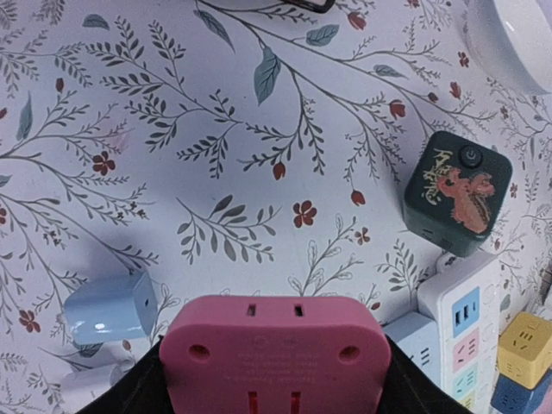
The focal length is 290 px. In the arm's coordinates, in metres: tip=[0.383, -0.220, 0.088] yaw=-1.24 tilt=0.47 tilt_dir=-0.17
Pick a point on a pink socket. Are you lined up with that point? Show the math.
Pink socket: pixel (274, 354)
Where the gripper would land: (274, 352)
Offset right in the picture ≈ -0.006 m
Offset up in the picture ≈ 0.014 m
Picture right, in the arm's axes = (cos(yaw), sin(yaw)) = (cos(-1.24), sin(-1.24)) = (0.325, -0.946)
Picture up, in the arm's axes = (-sin(yaw), cos(yaw)) = (0.946, 0.325)
Move = offset right · picture right + offset up · picture up = -0.006 · (0.325, -0.946) + 0.014 · (0.946, 0.325) = (0.011, 0.010) m
New position = tip + move = (0.383, -0.220) + (0.011, 0.010) = (0.394, -0.210) m
Length of the move = √(0.011² + 0.010²) = 0.015 m
Lined up (within 0.02 m)? 0.015 < 0.02, so yes
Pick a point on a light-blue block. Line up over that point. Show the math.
Light-blue block: pixel (108, 306)
Where the gripper would land: (274, 352)
Offset right in the picture ≈ -0.071 m
Offset up in the picture ≈ 0.001 m
Picture right, in the arm's axes = (cos(yaw), sin(yaw)) = (cos(-1.24), sin(-1.24)) = (0.325, -0.946)
Picture up, in the arm's axes = (-sin(yaw), cos(yaw)) = (0.946, 0.325)
Move = offset right · picture right + offset up · picture up = -0.071 · (0.325, -0.946) + 0.001 · (0.946, 0.325) = (-0.022, 0.067) m
New position = tip + move = (0.383, -0.220) + (-0.022, 0.067) = (0.361, -0.153) m
Length of the move = √((-0.022)² + 0.067²) = 0.071 m
Lined up already (within 0.02 m)? 0.071 ≥ 0.02, so no
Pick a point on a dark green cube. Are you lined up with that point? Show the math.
Dark green cube: pixel (457, 191)
Where the gripper would land: (274, 352)
Offset right in the picture ≈ 0.109 m
Offset up in the picture ≈ 0.056 m
Picture right, in the arm's axes = (cos(yaw), sin(yaw)) = (cos(-1.24), sin(-1.24)) = (0.325, -0.946)
Picture up, in the arm's axes = (-sin(yaw), cos(yaw)) = (0.946, 0.325)
Move = offset right · picture right + offset up · picture up = 0.109 · (0.325, -0.946) + 0.056 · (0.946, 0.325) = (0.088, -0.085) m
New position = tip + move = (0.383, -0.220) + (0.088, -0.085) = (0.471, -0.305) m
Length of the move = √(0.088² + (-0.085)²) = 0.122 m
Lined up (within 0.02 m)? 0.122 ≥ 0.02, so no
